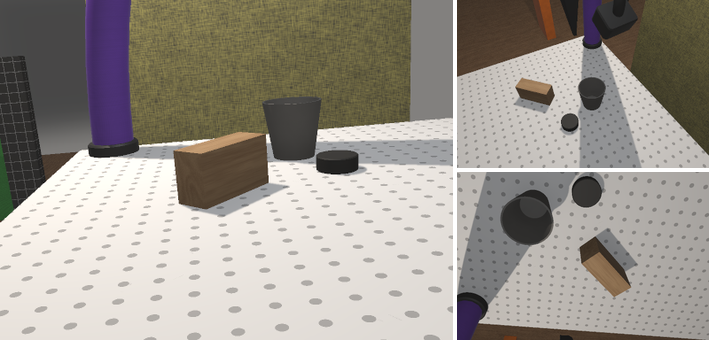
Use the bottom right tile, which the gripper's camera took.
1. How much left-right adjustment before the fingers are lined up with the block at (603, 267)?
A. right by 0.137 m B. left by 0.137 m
A. right by 0.137 m
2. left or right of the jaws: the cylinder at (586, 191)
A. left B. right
B. right
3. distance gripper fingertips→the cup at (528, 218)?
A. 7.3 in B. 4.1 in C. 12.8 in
C. 12.8 in
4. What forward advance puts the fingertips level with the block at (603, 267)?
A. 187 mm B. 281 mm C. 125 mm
B. 281 mm
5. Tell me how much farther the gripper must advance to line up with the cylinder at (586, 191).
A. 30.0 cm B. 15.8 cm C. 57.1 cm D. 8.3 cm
A. 30.0 cm
